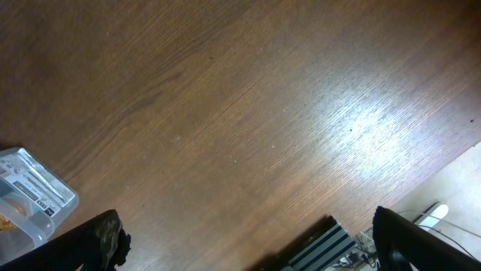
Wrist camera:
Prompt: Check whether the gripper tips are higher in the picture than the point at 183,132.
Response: no

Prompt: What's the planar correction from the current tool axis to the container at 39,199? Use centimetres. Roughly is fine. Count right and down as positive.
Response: [-24, 12]

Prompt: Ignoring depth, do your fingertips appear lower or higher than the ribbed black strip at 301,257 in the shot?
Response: higher

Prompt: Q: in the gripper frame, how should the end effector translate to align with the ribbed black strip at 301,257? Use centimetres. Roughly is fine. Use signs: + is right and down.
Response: [10, 27]

